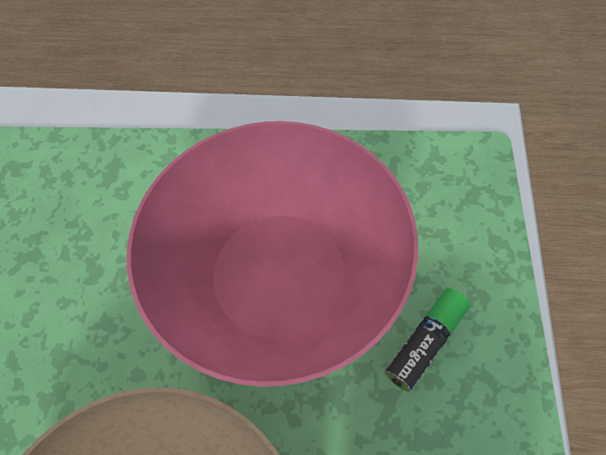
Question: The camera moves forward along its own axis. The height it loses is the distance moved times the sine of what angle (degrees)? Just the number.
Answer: 63

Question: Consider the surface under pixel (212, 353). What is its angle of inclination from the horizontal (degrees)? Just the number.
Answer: 56

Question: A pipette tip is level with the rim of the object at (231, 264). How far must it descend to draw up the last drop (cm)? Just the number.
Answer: 5.4

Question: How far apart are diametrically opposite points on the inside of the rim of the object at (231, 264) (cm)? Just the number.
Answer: 15.6

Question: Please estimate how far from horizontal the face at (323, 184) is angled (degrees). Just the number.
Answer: 52

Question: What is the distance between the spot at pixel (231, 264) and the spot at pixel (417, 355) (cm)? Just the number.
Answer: 12.9

